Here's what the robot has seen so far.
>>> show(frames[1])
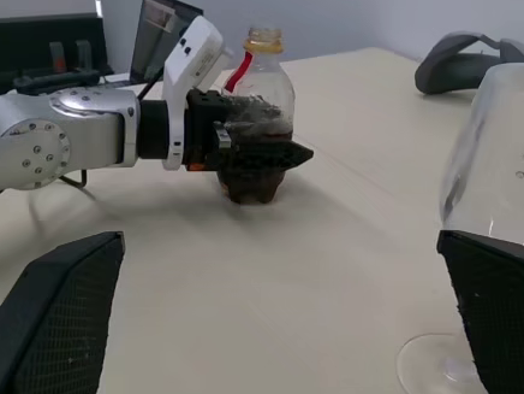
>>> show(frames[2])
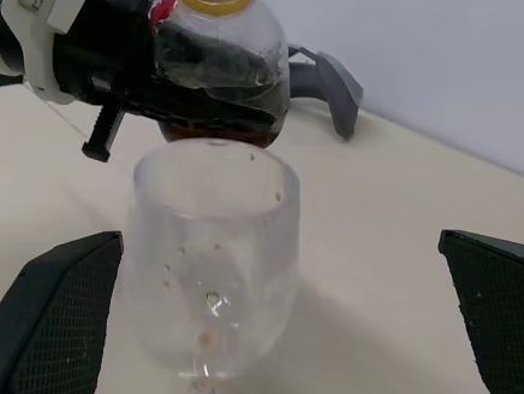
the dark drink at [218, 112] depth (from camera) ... 22 cm
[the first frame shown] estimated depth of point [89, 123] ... 33 cm
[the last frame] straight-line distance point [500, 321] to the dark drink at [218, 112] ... 16 cm
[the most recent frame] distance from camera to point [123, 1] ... 21 cm
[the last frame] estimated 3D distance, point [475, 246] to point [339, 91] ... 54 cm
